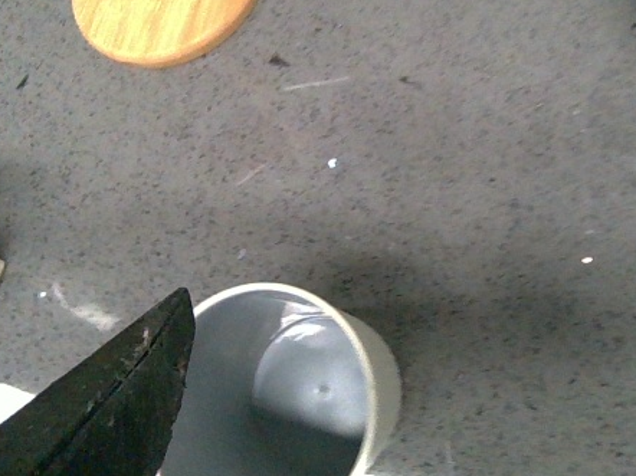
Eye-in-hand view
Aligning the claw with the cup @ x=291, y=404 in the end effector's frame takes 4.7cm left and 15.9cm down.
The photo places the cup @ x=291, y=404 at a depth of 26.9cm.
